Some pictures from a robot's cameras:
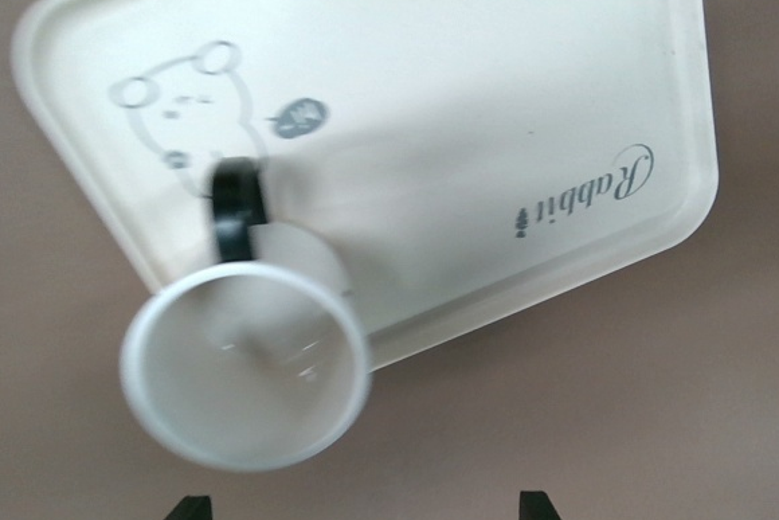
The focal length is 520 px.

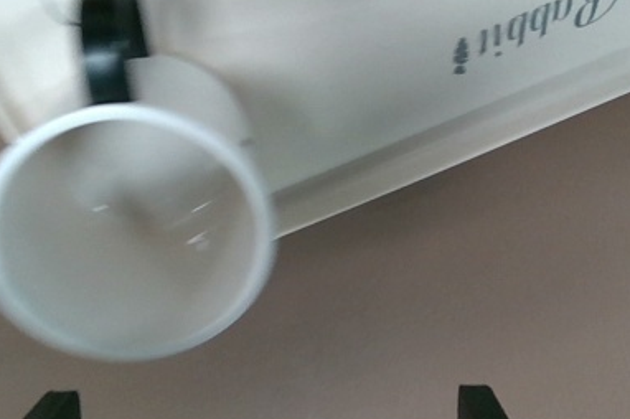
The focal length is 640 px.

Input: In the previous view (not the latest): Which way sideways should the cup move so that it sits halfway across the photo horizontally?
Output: right
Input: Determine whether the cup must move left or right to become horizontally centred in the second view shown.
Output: right
